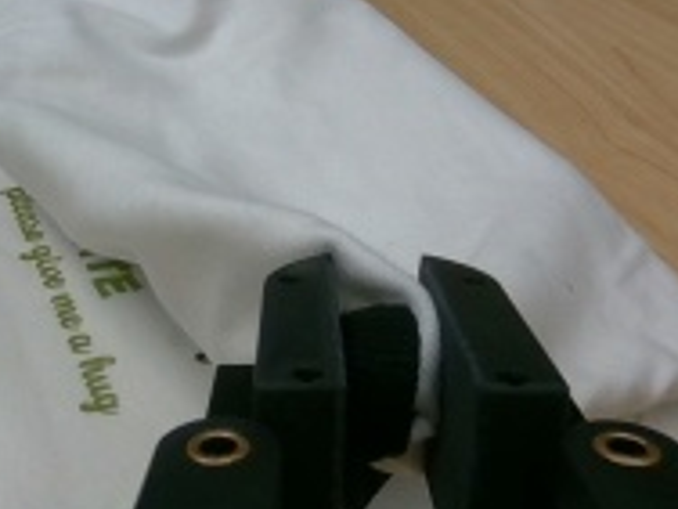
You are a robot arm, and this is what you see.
### What's the camera depth reading for the spot at (229,41)?
about 0.201 meters

### What's the camera depth reading for the spot at (448,250)?
about 0.156 meters

### What's the camera depth reading for the spot at (665,453)?
about 0.071 meters

### What's the camera depth reading for the spot at (531,16)?
about 0.340 meters

### What's the camera depth reading for the spot at (506,232)?
about 0.165 meters

### What's the camera depth reading for the spot at (593,218)?
about 0.178 meters

### What's the 3D distance the spot at (506,232) to the spot at (531,16)?
about 0.206 meters

### How far is the spot at (593,218) to the spot at (463,45)?
about 0.160 meters

